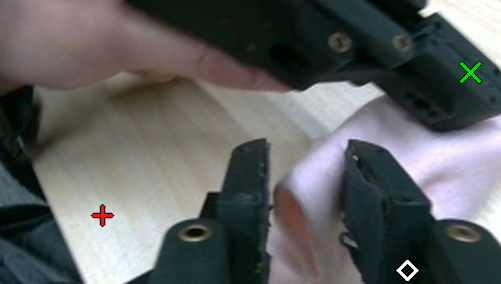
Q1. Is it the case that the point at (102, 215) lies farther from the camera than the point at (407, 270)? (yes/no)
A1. Yes

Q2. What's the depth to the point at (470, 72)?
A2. 11.0 centimeters

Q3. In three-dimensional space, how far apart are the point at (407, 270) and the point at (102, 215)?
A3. 13.7 centimeters

